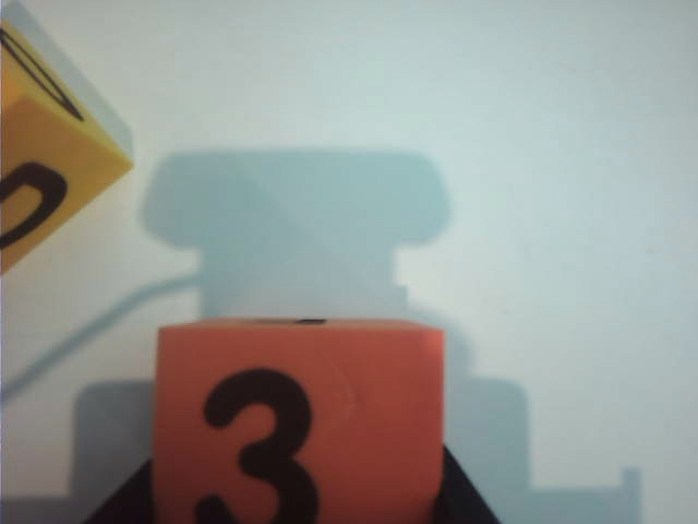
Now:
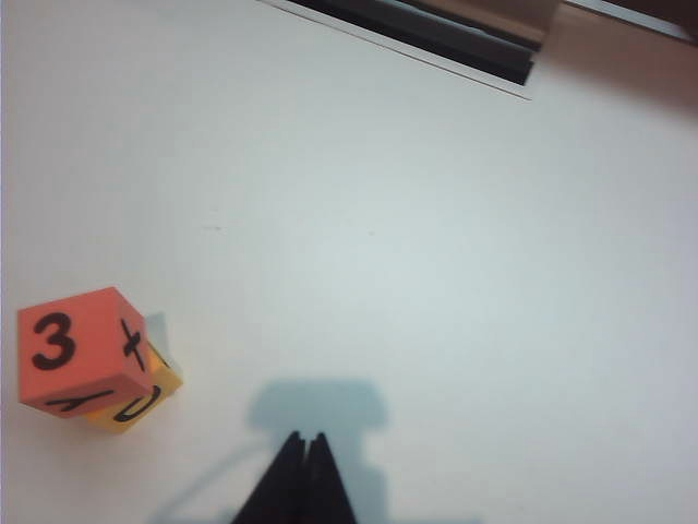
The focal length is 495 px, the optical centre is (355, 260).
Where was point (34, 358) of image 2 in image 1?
out of view
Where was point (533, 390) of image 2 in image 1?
out of view
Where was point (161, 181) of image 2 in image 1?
out of view
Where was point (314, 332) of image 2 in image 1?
[470, 92]
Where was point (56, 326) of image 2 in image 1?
out of view
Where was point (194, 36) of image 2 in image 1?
out of view
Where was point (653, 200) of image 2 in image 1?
out of view
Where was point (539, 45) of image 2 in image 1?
out of view
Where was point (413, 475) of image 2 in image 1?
[666, 475]
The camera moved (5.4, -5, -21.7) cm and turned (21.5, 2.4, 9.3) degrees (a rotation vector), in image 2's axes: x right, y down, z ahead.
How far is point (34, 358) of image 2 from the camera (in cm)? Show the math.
In image 1: out of view, so can't triangulate
Estimated depth ≈ 25.5 cm
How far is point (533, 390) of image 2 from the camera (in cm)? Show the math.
In image 1: out of view, so can't triangulate
Estimated depth ≈ 35.5 cm
